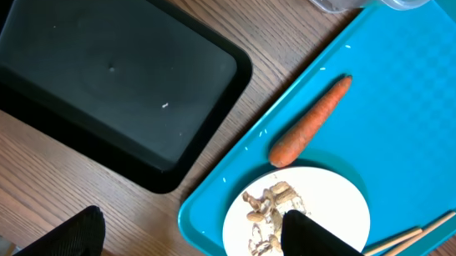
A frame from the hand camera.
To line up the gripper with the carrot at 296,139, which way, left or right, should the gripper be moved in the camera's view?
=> Right
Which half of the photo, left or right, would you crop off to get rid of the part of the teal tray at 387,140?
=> Right
